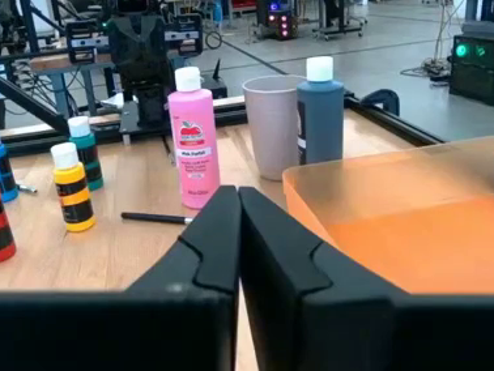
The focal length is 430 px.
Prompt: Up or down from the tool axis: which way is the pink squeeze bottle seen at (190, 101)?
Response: Down

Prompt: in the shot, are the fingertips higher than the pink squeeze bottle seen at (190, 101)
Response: No

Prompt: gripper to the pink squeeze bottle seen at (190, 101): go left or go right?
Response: Left

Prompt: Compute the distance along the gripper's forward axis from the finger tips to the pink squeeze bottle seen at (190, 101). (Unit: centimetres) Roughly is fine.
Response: 35 centimeters

